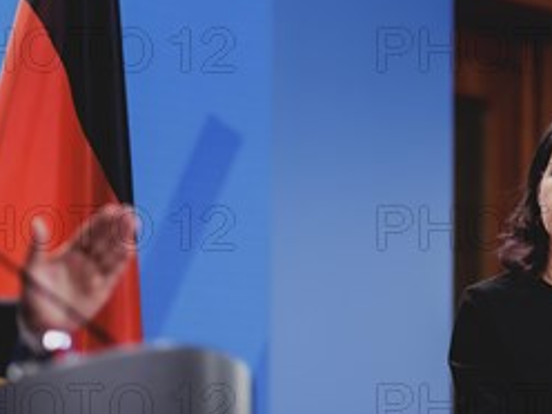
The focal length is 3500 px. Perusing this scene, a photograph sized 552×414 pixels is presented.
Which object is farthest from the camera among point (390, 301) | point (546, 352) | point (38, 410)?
point (390, 301)

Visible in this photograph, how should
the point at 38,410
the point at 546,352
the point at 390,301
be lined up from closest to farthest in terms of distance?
the point at 38,410
the point at 546,352
the point at 390,301

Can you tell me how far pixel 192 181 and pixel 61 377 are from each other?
6.89 feet

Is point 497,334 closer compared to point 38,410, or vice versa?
point 38,410

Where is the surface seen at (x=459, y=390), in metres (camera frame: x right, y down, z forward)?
(0.28, 0.28, 5.36)

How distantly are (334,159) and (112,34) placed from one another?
858 millimetres

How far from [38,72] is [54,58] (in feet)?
0.18

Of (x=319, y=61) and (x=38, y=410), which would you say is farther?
(x=319, y=61)

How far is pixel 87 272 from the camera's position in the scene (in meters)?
4.16

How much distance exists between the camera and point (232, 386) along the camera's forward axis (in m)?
3.67

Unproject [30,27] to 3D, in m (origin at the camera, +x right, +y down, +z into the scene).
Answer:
(-0.36, -0.26, 5.07)

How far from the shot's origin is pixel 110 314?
5.14 metres

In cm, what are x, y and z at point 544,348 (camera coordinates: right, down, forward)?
(40, 21, 527)

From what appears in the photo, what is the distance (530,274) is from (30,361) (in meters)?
1.53

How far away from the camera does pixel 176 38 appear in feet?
18.1

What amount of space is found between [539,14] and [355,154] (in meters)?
3.23

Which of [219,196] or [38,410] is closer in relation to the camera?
[38,410]

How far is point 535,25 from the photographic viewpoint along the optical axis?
9.62m

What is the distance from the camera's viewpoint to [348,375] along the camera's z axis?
6113mm

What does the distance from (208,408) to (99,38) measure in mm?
1754

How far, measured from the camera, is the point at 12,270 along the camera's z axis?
4120mm

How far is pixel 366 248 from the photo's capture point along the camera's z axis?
6193mm

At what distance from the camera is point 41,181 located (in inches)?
201
